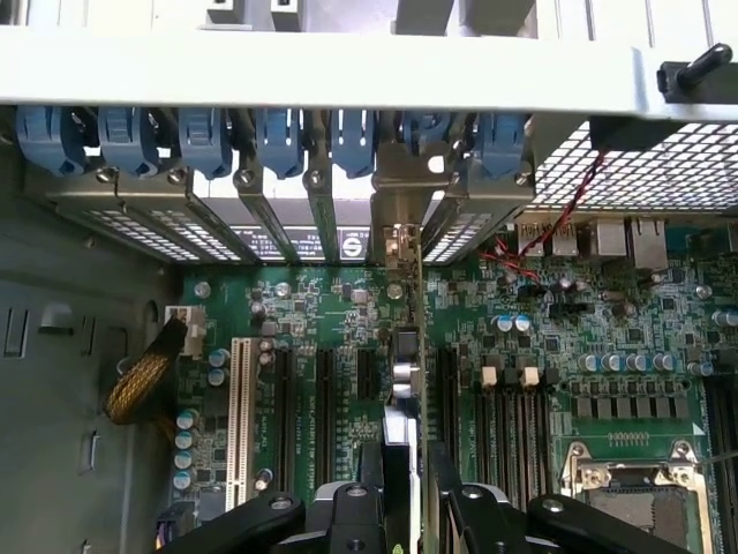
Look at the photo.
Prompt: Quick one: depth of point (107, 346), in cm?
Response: 17.9

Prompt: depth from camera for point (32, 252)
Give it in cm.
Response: 13.5

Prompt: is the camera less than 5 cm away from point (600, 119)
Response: no

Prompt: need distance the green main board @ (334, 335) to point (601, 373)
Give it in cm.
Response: 14.2

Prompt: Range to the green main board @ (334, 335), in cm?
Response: 23.7

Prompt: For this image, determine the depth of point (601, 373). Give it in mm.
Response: 238

